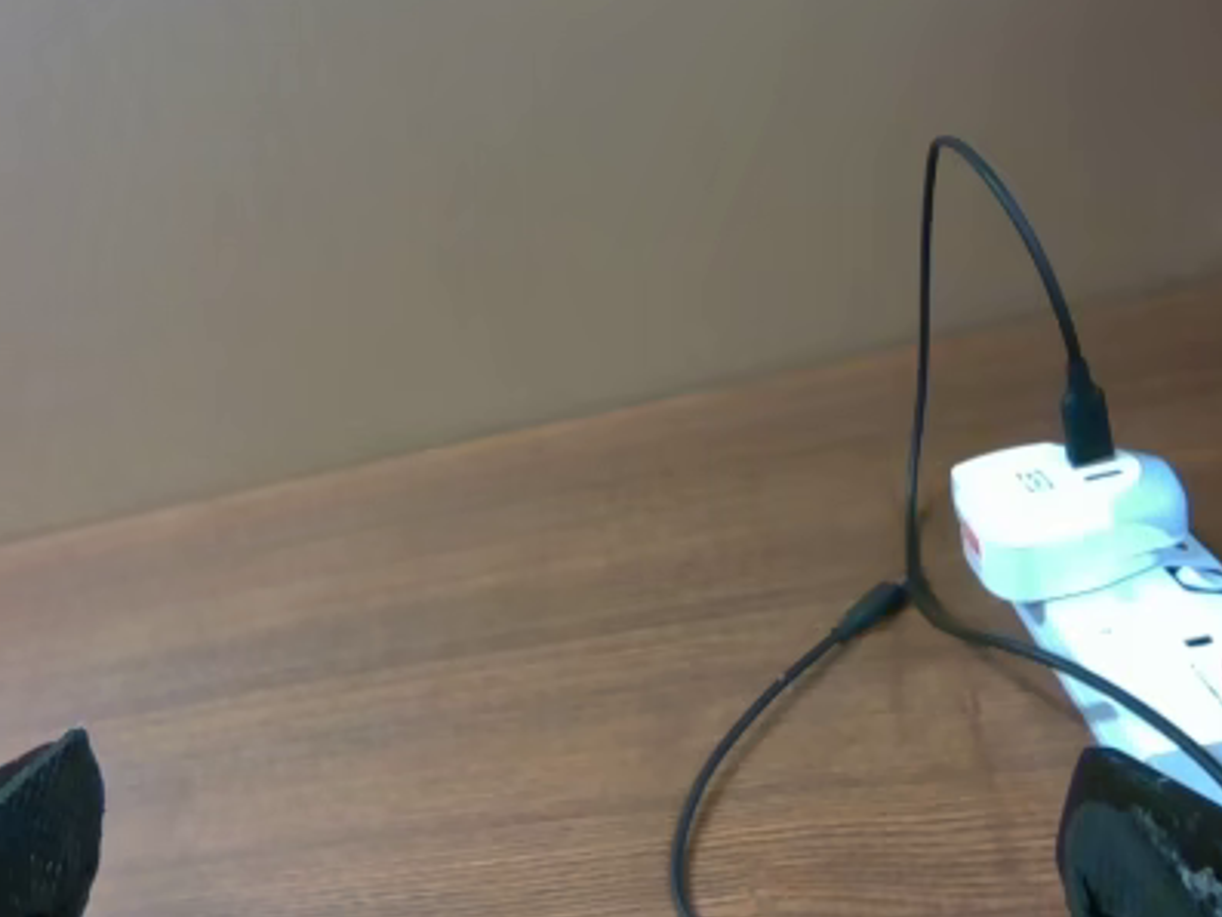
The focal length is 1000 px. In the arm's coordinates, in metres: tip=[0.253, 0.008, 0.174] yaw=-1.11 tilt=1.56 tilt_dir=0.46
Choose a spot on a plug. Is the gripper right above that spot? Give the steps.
Plug: at (869, 610)
Spot straight below the gripper: below the image
Error right in the image ≈ 0.067 m
Error up in the image ≈ 0.254 m
Image right, in the arm's axes = (cos(yaw), sin(yaw)) = (cos(-1.11), sin(-1.11)) = (0.445, -0.896)
Image up, in the arm's axes = (-sin(yaw), cos(yaw)) = (0.896, 0.445)
Move = error right × image right + error up × image up = 0.067 × (0.445, -0.896) + 0.254 × (0.896, 0.445) = (0.257, 0.053) m
Goal = tip + move = (0.253, 0.008) + (0.257, 0.053) = (0.510, 0.061) m
Distance to move = √(0.257² + 0.053²) = 0.262 m
Lined up (within 0.02 m)? 0.262 ≥ 0.02, so no
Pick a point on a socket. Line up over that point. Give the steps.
Socket: at (1208, 660)
Spot straight below the gripper: below the image
Error right in the image ≈ 0.151 m
Error up in the image ≈ 0.169 m
Image right, in the arm's axes = (cos(yaw), sin(yaw)) = (cos(-1.11), sin(-1.11)) = (0.445, -0.896)
Image up, in the arm's axes = (-sin(yaw), cos(yaw)) = (0.896, 0.445)
Move = error right × image right + error up × image up = 0.151 × (0.445, -0.896) + 0.169 × (0.896, 0.445) = (0.219, -0.060) m
Goal = tip + move = (0.253, 0.008) + (0.219, -0.060) = (0.472, -0.052) m
Distance to move = √(0.219² + (-0.060)²) = 0.227 m
Lined up already (within 0.02 m)? 0.227 ≥ 0.02, so no
